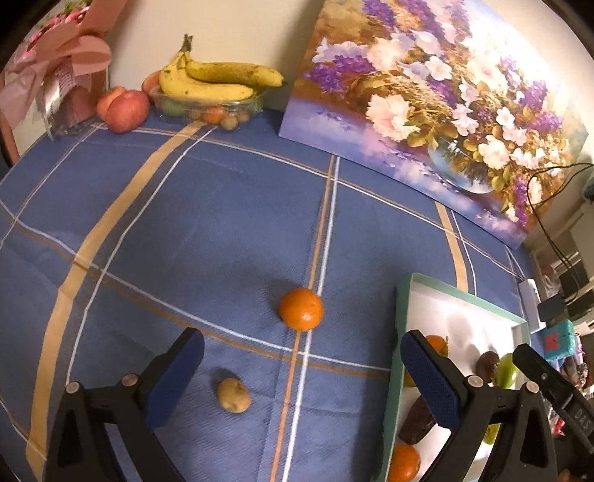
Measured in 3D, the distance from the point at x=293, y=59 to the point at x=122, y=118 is 0.294 m.
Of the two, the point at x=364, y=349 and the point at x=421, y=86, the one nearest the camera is the point at x=364, y=349.
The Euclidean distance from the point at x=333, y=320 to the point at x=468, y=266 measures 0.247 m.
